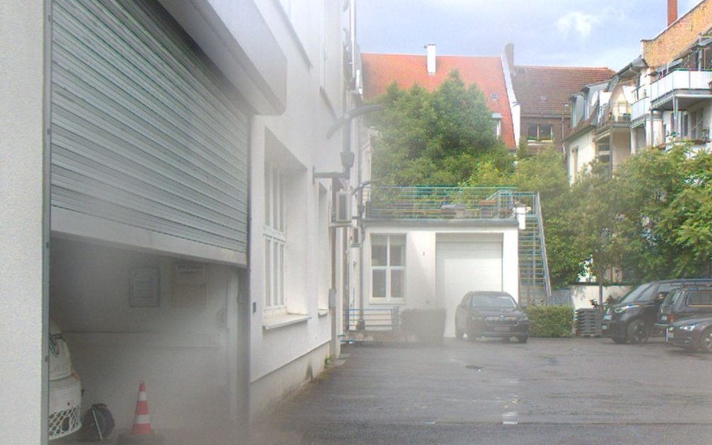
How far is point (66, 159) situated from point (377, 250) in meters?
41.2

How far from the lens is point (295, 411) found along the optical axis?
13.3m

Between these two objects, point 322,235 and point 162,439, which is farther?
point 322,235

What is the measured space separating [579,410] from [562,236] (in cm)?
3900

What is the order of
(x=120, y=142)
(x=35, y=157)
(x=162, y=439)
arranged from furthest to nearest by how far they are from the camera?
(x=162, y=439) > (x=120, y=142) > (x=35, y=157)

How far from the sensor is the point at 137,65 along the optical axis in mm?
6996

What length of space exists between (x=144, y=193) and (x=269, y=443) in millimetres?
4740

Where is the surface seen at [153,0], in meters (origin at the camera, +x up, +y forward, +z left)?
(1.35, 7.47, 1.29)

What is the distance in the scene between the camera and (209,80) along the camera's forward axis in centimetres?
935

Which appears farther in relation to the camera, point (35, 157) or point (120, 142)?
point (120, 142)

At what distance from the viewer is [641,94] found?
6580 cm

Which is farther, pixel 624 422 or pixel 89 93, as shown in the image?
pixel 624 422

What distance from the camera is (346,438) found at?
11.5m

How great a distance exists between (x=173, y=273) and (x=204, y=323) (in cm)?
57

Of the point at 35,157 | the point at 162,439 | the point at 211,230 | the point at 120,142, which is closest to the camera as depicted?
the point at 35,157

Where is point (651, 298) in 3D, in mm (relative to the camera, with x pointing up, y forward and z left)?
(-2219, 34354, -9066)

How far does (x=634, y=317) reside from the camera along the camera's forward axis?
34592mm

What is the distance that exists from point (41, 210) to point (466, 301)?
1447 inches

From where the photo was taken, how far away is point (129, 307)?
37.9 feet

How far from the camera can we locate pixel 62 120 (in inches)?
218

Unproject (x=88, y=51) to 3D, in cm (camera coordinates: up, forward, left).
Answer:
(79, 568, 130)

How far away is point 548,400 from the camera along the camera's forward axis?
49.8 ft

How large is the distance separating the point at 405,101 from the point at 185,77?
66543mm
